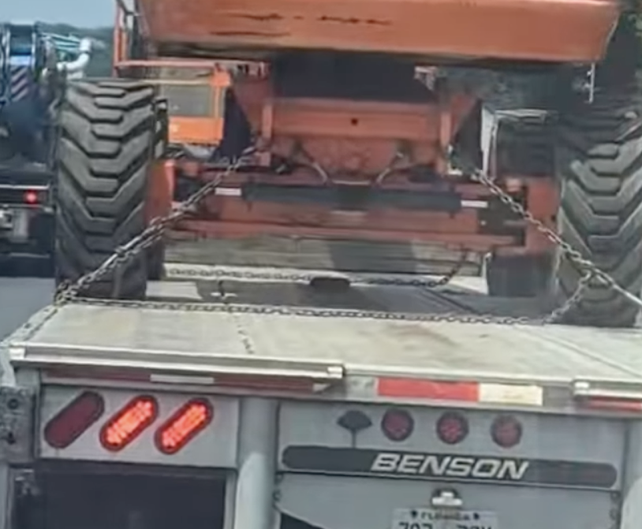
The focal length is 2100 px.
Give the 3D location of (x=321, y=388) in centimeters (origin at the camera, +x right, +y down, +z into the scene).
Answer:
(0, 30, 508)

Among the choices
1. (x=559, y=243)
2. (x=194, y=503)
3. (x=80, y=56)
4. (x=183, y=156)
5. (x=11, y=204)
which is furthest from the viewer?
(x=80, y=56)

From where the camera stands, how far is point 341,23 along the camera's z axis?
9.21 meters

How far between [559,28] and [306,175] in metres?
1.43

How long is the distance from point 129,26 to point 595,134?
7.73 m

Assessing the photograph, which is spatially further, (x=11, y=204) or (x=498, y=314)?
(x=11, y=204)

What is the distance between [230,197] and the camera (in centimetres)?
980

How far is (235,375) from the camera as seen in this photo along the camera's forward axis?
507 cm

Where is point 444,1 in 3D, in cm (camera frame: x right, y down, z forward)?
(54, -115, 919)

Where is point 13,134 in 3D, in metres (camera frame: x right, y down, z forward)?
(-3.52, -1.49, 24.10)

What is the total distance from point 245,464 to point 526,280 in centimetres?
577

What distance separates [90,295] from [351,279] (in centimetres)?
300

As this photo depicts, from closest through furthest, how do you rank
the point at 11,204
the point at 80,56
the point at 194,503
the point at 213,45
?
the point at 194,503 → the point at 213,45 → the point at 11,204 → the point at 80,56

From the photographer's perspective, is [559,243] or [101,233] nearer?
[559,243]

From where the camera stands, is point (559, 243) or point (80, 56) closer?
point (559, 243)

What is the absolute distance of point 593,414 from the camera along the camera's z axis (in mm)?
5119

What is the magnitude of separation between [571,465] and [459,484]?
281 mm

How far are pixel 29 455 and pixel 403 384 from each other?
928 millimetres

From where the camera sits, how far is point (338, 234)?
387 inches

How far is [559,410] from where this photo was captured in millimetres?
5119

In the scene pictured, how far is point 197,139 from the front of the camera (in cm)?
1672

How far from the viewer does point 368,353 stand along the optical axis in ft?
18.4

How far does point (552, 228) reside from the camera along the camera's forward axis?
9840 mm
